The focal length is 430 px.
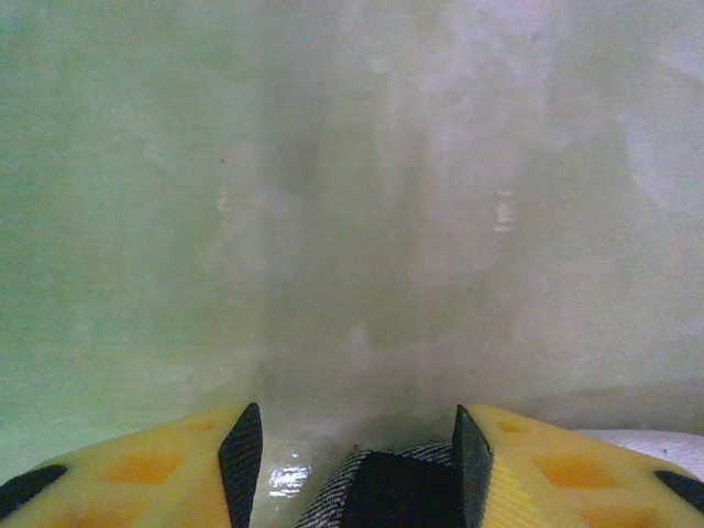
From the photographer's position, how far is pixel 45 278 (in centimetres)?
9.1

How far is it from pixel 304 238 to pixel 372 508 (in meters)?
0.058

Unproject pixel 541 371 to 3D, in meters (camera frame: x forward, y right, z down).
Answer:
(0.096, 0.042, 0.024)

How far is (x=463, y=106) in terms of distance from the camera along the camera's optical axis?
0.280ft

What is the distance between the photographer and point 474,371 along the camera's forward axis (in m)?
0.096

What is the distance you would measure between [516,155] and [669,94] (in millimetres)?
32

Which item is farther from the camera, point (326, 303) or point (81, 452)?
point (326, 303)

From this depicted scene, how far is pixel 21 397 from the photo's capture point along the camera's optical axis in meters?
0.096

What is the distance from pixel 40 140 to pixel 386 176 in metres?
0.070

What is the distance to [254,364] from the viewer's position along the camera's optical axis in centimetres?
9.5

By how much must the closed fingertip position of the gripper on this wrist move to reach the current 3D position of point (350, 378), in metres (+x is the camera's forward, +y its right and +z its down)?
(0.001, -0.001, -0.004)

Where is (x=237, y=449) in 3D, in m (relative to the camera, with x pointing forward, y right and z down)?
(0.079, -0.021, 0.034)

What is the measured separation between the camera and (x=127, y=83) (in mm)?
84

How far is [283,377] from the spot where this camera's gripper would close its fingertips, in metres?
0.017

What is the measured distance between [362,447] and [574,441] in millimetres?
46

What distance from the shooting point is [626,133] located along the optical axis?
3.40 inches

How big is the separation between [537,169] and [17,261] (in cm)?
11.0

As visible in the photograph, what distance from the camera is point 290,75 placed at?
0.275 ft

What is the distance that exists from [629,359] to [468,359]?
0.036 meters

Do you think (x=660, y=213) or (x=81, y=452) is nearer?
(x=81, y=452)

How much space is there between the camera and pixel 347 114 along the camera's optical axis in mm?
85

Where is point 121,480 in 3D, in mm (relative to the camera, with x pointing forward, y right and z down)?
(66, -36, 34)

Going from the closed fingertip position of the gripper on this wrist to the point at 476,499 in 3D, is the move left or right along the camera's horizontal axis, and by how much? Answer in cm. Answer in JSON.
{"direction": "right", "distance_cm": 2.2}
